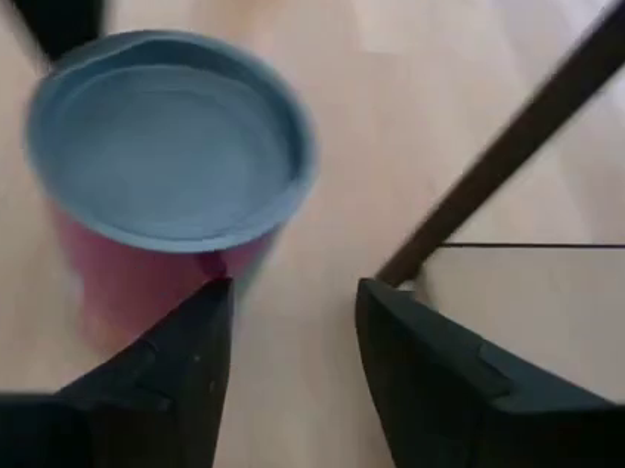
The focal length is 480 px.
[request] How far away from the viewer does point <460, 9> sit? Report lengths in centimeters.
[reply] It's about 30.5 cm away.
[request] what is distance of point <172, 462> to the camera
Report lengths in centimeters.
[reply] 6.1 cm, roughly.
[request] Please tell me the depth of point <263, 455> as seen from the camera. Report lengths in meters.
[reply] I'd say 0.142 m.
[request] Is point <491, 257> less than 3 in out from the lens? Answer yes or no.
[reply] no
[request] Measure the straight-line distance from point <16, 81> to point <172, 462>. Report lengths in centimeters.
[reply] About 20.1 cm apart.
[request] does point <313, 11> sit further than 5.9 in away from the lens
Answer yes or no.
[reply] yes
